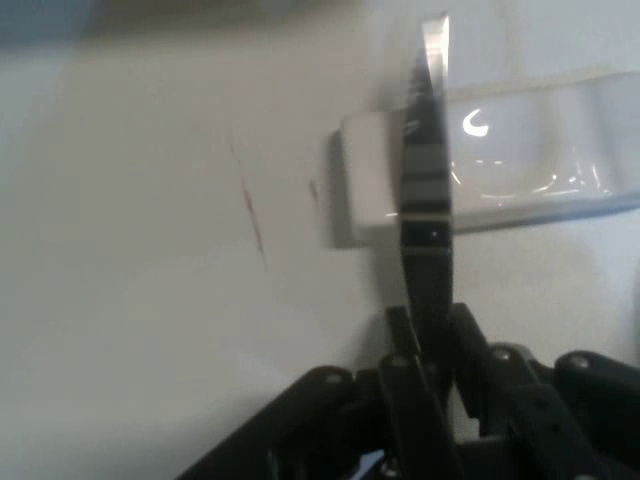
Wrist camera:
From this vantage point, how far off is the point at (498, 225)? 0.214 metres
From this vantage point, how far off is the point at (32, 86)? 0.237 metres
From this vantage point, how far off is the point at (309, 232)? 0.220 metres
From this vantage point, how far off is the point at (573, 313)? 0.209 metres
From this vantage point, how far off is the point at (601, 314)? 0.208 metres
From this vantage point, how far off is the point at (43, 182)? 0.231 metres
